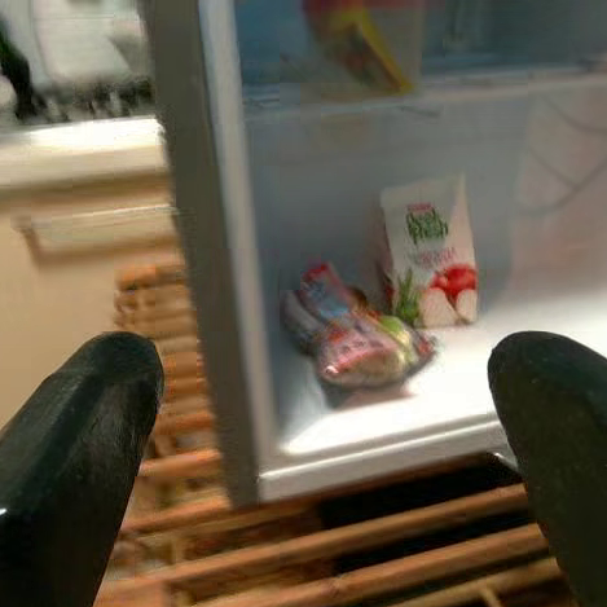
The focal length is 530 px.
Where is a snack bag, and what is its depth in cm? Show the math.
Location: (430, 272)
Endpoints: (418, 183), (437, 327)
Size in the image = sqrt((437 - 418)^2 + (327 - 183)^2) = 145 px
Real size: about 11.5 cm
Distance from the camera = focal length * real size / size in the image = 530 * 11.5 / 145 = 42.0 cm
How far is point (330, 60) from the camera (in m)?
0.340
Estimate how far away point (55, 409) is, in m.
0.070
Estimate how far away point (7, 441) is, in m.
0.065
